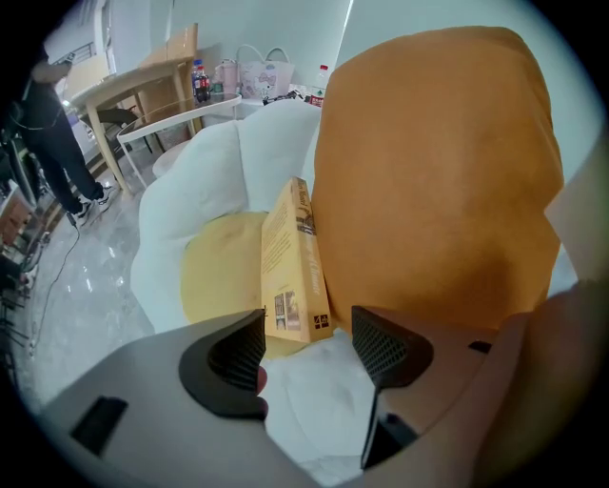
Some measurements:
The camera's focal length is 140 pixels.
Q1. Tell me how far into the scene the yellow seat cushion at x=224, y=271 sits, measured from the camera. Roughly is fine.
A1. The distance from the camera to the yellow seat cushion at x=224, y=271 is 28 cm.

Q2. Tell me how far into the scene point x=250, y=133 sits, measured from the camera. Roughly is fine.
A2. The distance from the camera to point x=250, y=133 is 33 cm.

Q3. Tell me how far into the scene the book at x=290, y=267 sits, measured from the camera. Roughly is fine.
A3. The distance from the camera to the book at x=290, y=267 is 18 cm.

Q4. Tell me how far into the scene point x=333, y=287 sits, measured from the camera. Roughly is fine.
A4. The distance from the camera to point x=333, y=287 is 16 cm.

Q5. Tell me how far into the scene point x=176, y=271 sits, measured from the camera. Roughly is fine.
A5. The distance from the camera to point x=176, y=271 is 27 cm.

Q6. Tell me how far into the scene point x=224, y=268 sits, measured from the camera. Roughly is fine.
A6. The distance from the camera to point x=224, y=268 is 29 cm.

